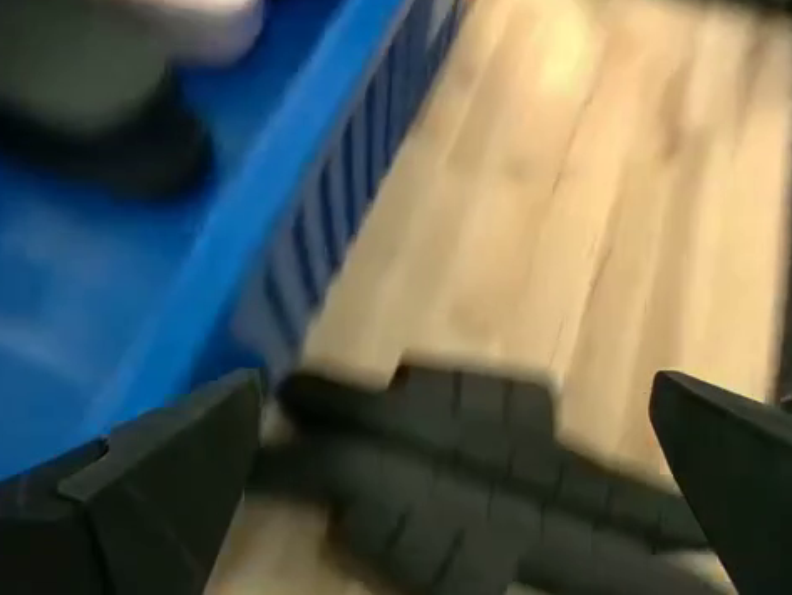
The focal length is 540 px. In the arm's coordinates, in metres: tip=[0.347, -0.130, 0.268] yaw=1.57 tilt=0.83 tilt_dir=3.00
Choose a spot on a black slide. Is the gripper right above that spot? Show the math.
Black slide: pixel (447, 453)
Where the gripper would land: (379, 499)
Error right in the picture ≈ 0.033 m
Error up in the picture ≈ 0.022 m
Picture right, in the arm's axes = (cos(yaw), sin(yaw)) = (cos(1.57), sin(1.57)) = (0.001, 1.000)
Picture up, in the arm's axes = (-sin(yaw), cos(yaw)) = (-1.000, 0.001)
Move = error right × picture right + error up × picture up = 0.033 × (0.001, 1.000) + 0.022 × (-1.000, 0.001) = (-0.022, 0.033) m
Target = tip + move = (0.347, -0.130) + (-0.022, 0.033) = (0.325, -0.097) m
Length of the move = √((-0.022)² + 0.033²) = 0.040 m
Lined up (within 0.02 m)? 0.040 ≥ 0.02, so no
